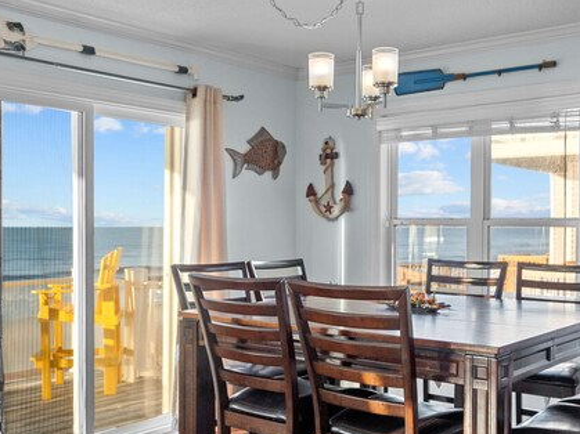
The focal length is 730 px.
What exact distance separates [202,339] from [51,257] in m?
1.54

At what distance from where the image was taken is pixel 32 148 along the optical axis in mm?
4032

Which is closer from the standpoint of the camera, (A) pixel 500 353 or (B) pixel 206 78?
(A) pixel 500 353

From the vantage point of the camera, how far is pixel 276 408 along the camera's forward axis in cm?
272

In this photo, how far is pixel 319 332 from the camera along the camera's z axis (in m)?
2.57

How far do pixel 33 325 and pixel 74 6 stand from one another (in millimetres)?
1746

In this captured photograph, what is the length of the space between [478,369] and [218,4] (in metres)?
2.55

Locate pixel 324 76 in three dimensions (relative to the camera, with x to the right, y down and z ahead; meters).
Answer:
(0.14, -0.58, 3.04)

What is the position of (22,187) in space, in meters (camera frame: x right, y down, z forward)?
(-1.43, -0.16, 3.99)

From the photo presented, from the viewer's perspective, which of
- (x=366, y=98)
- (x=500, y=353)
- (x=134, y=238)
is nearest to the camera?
(x=500, y=353)

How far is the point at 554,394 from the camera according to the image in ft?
10.7

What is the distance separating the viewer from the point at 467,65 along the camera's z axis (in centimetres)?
479

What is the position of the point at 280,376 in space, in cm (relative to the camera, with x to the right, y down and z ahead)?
(-4, 64, 296)

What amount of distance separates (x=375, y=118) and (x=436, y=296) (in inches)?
74.7

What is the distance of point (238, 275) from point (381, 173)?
1255mm

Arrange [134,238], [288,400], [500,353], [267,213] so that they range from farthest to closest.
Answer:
[267,213]
[134,238]
[288,400]
[500,353]

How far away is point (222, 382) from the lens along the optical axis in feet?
9.28

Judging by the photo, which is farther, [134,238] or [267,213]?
[267,213]

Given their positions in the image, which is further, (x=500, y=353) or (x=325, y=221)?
(x=325, y=221)

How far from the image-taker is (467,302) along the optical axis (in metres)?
3.46

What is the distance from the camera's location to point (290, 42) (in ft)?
15.7

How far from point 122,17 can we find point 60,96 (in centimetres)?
58

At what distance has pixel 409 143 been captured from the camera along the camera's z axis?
17.0 feet
